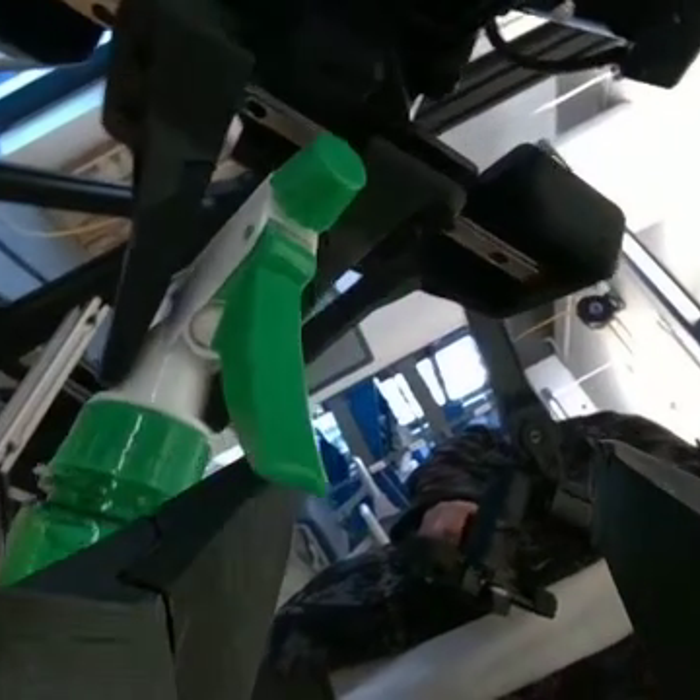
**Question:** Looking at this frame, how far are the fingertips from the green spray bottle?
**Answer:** 68 mm

